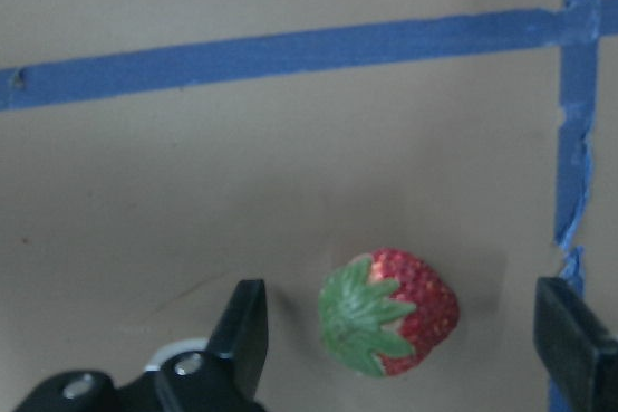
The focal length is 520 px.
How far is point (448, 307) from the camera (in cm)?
14.7
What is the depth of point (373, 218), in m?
0.14
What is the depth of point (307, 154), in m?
0.14
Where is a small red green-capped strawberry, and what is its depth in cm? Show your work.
Position in the image: (387, 307)
Endpoints: (334, 357), (429, 267)
Apparent size = √((429 − 334)² + (357 − 267)²) = 131 px
True size ≈ 3.5 cm
Distance from the camera = focal length × true size ÷ apparent size = 520 × 3.5 ÷ 131 = 13.9 cm
